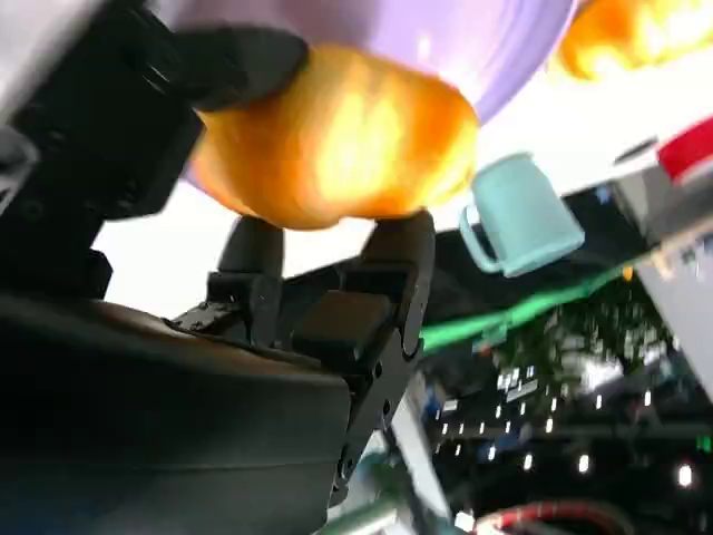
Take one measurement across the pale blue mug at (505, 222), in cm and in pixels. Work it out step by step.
Real size ≈ 9.5 cm
Edge pixels: (466, 246), (555, 193)
Apparent size = √((555 - 466)² + (246 - 193)²) = 104 px
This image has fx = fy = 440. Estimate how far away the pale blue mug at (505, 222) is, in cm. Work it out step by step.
Distance = focal length · real size / apparent size = 440 · 9.5 / 104 = 40.2 cm
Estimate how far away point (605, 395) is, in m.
4.38
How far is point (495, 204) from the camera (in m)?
0.40
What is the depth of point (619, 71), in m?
0.25
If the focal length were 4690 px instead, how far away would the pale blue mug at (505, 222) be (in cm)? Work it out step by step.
Distance = focal length · real size / apparent size = 4690 · 9.5 / 104 = 428.4 cm
